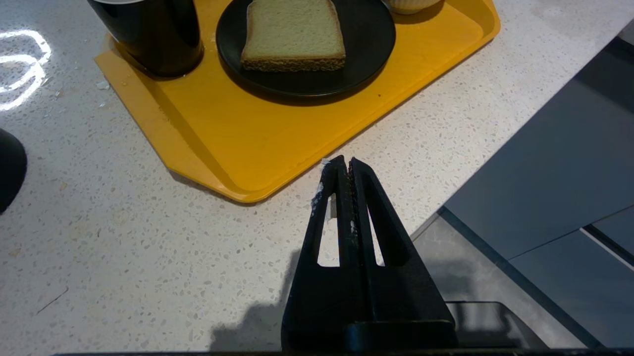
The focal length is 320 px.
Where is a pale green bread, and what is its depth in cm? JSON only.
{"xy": [293, 31], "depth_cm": 35.3}
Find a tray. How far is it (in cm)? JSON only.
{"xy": [238, 139], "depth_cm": 31.3}
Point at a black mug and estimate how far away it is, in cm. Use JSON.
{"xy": [152, 25], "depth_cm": 28.4}
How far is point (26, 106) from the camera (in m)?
0.332
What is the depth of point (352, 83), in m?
0.333
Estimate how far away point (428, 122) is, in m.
0.327
